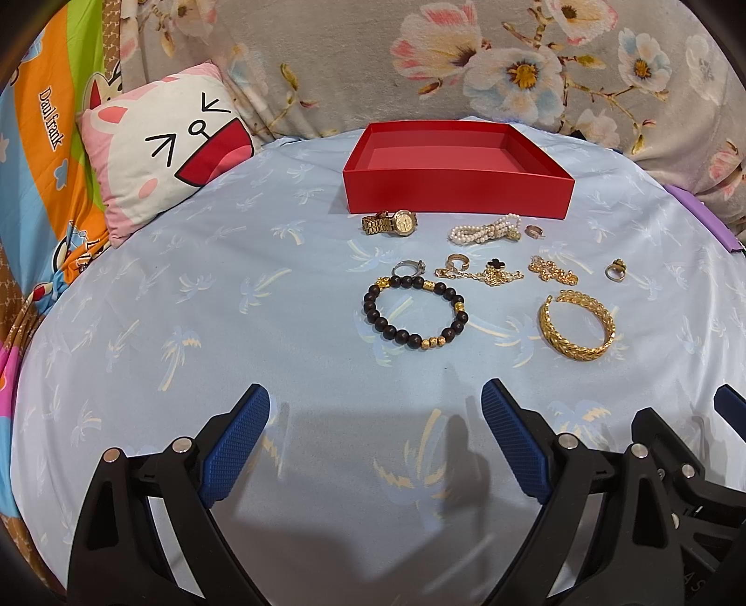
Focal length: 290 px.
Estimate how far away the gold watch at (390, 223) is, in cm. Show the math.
True size ≈ 4.8 cm
Opposite edges: (362, 223), (416, 223)
Apparent size = 416 - 362 = 54 px
Distance from the camera = focal length · true size / apparent size = 290 · 4.8 / 54 = 25.8 cm
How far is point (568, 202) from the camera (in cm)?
23.8
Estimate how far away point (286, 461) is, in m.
0.12
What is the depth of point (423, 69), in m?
0.41
